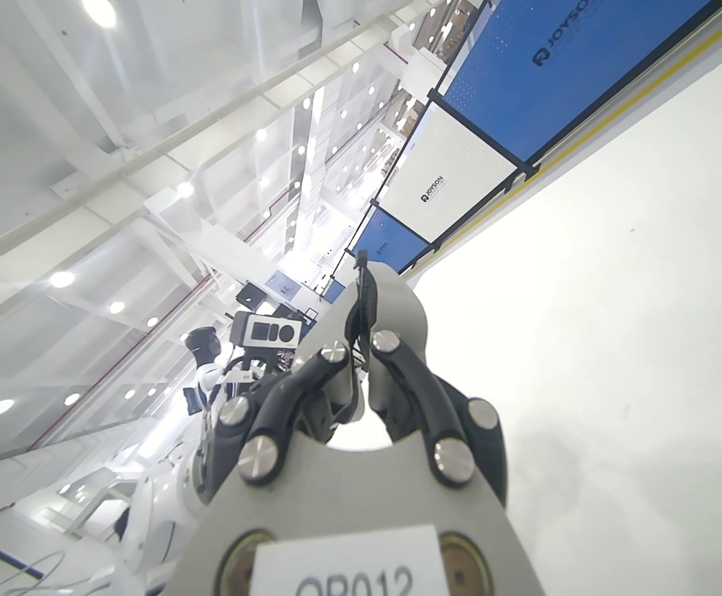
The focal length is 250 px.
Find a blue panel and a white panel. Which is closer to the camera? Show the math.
Blue panel: pixel (565, 74), depth ~ 168.9 cm
White panel: pixel (451, 181), depth ~ 260.6 cm
Depths: 168.9 < 260.6
Closer: blue panel
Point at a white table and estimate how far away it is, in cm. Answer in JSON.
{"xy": [591, 338], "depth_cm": 21.6}
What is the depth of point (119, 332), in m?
6.295
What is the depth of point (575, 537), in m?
0.147
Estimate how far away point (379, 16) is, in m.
8.135
